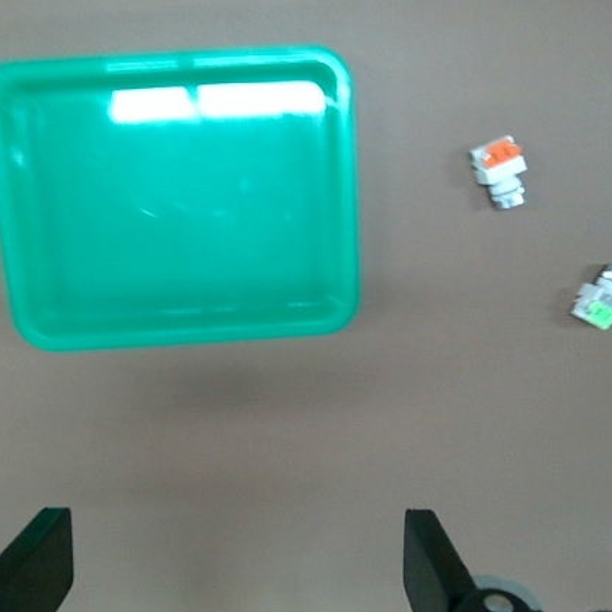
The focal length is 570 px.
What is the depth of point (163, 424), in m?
0.598
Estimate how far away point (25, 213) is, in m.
0.532
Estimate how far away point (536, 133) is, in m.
0.542
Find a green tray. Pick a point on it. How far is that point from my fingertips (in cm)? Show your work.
Where the fingertips would meet: pixel (240, 521), depth ≈ 16.4 cm
Green tray: pixel (175, 206), depth ≈ 54.6 cm
Ahead = object depth − fingertip depth = 54.6 − 16.4 = 38.2 cm
Right of the fingertips ≈ -8.6 cm
Down from the fingertips ≈ -16.1 cm
Distance = √(ahead² + right² + down²) = √(38.2² + (-8.6)² + (-16.1)²) = 42.3 cm
